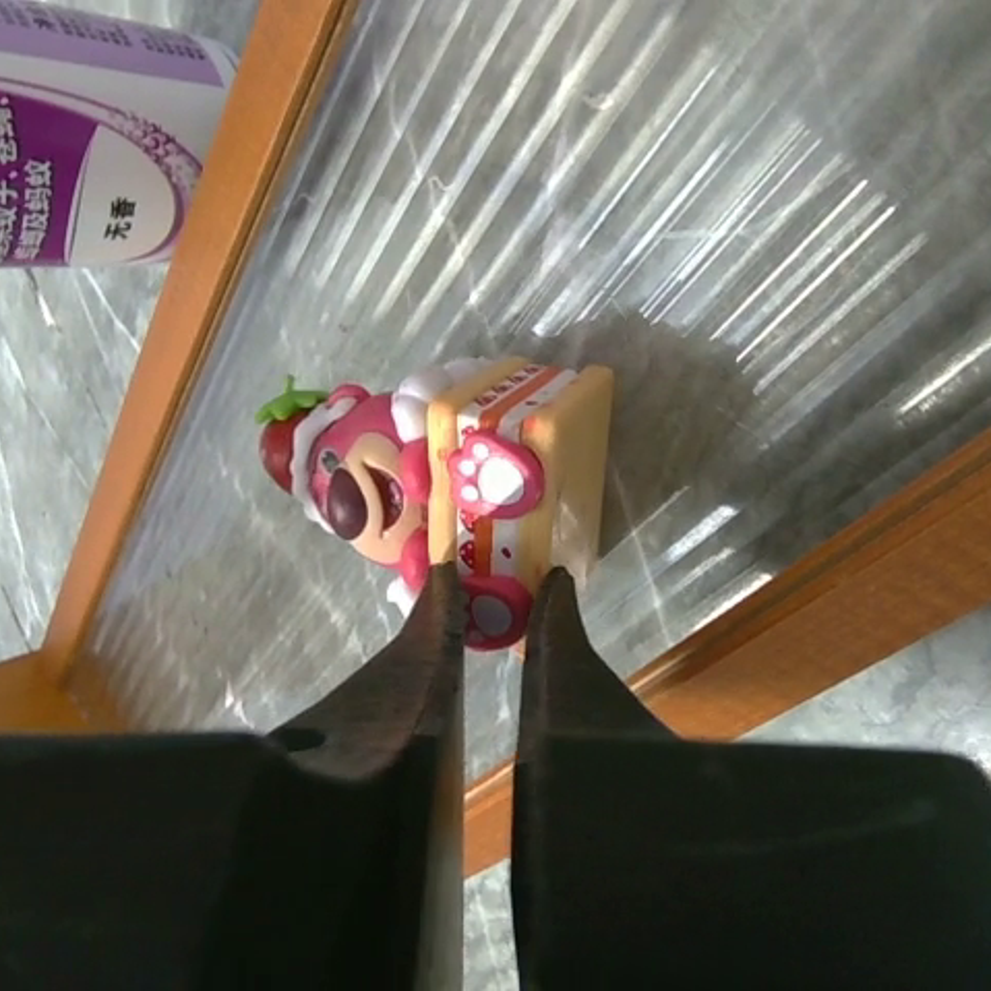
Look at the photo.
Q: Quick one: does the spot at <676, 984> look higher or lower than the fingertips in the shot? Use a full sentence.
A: In the shot, the spot at <676, 984> appears lower than the fingertips.
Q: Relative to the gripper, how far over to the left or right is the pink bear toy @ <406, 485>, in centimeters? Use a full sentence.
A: The off-center distance of the pink bear toy @ <406, 485> from the gripper centerline is 2 centimeters left.
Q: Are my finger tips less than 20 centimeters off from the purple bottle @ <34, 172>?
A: yes
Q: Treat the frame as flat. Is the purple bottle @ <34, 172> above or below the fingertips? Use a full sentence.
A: The purple bottle @ <34, 172> appears above the fingertips in the frame.
